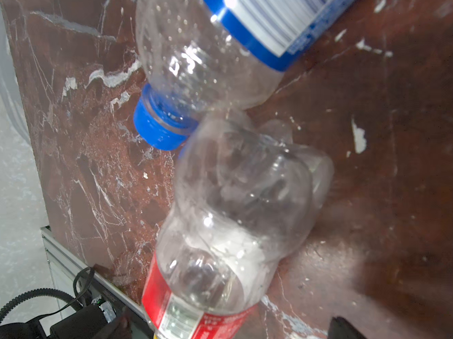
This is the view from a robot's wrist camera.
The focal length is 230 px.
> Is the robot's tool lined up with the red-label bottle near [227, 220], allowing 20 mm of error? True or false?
false
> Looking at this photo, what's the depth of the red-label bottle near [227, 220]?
78 mm
